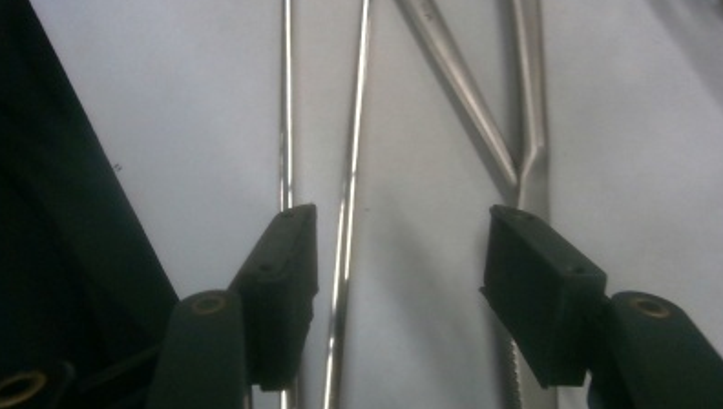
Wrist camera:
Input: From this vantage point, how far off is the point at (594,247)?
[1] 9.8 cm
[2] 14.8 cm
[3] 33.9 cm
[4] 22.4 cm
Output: 2
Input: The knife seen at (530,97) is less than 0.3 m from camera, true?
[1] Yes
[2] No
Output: 1
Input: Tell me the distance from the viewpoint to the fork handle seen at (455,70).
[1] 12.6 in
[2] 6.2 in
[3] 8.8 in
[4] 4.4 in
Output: 2
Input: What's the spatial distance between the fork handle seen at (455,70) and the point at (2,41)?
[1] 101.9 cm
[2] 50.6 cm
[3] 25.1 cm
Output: 3
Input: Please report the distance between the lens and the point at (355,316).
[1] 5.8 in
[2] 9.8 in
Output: 1
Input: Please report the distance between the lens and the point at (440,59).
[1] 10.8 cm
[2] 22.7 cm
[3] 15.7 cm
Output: 3
